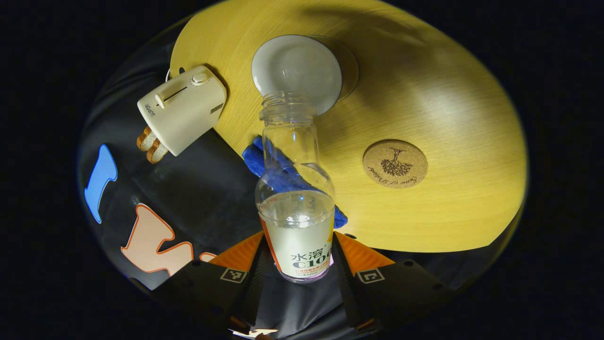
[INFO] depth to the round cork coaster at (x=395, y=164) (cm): 17.5
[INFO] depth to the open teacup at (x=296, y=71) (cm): 11.6
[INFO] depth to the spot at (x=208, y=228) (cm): 34.2
